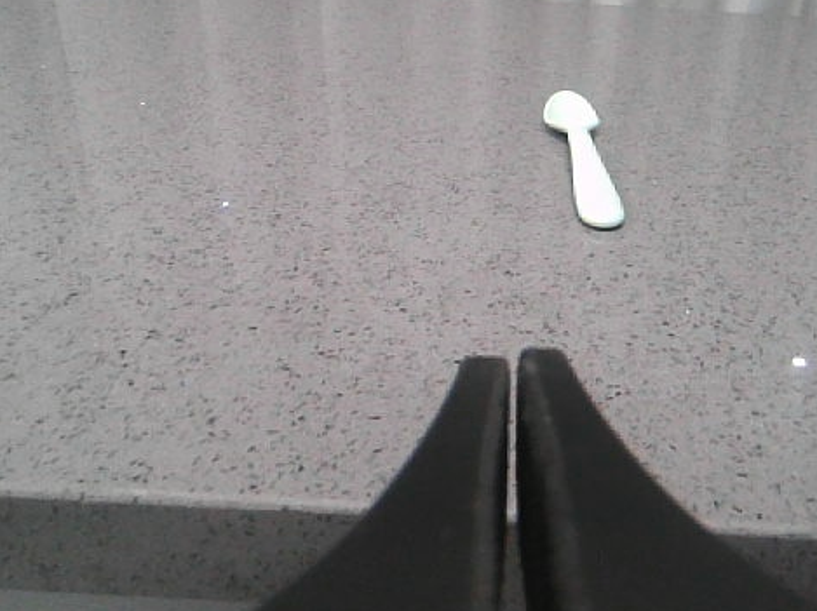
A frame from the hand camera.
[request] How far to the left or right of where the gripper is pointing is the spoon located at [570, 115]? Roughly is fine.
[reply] Around 5 cm to the right.
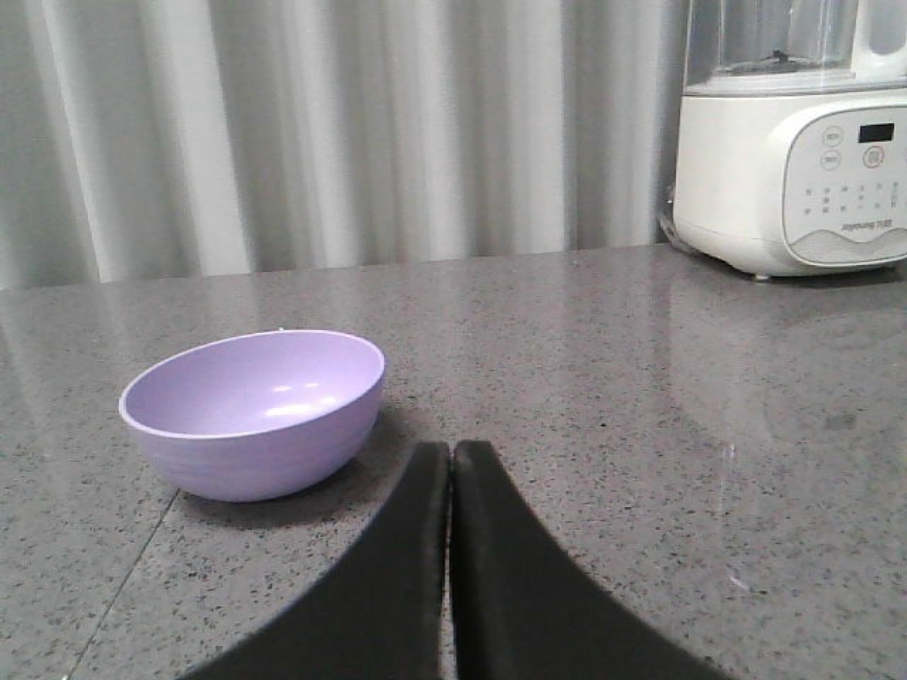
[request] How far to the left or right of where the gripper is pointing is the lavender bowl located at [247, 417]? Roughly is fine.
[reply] Around 12 cm to the left.
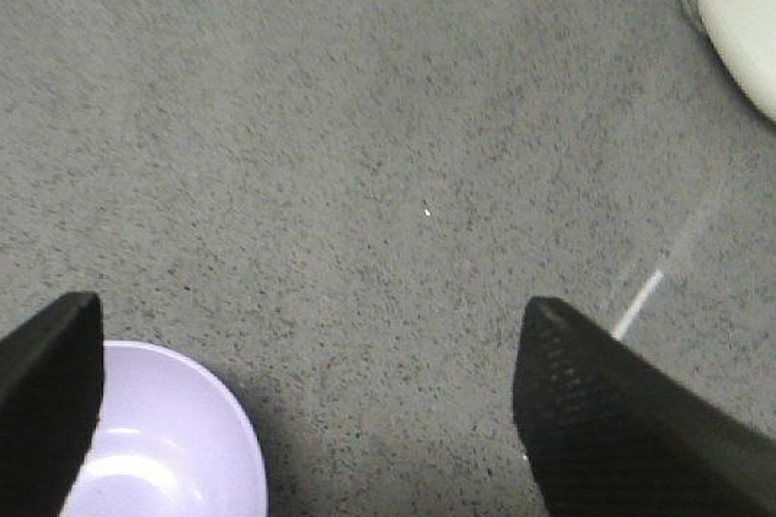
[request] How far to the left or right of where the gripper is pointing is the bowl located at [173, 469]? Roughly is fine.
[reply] Around 6 cm to the left.
